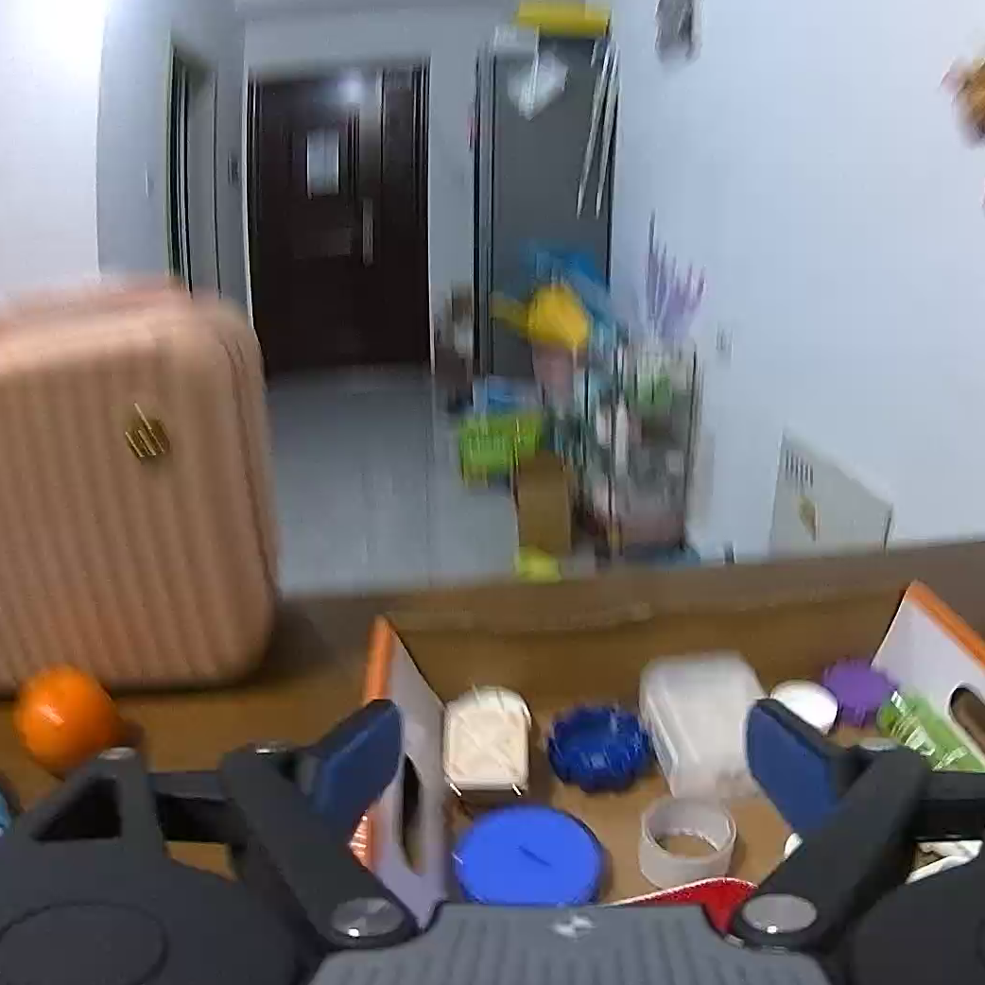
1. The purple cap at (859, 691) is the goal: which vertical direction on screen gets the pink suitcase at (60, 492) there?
down
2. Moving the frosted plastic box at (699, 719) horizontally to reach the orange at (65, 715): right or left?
left
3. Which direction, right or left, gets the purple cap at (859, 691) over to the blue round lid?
left
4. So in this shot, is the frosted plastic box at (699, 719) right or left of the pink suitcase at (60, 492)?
right
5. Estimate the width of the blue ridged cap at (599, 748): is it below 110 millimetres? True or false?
True.
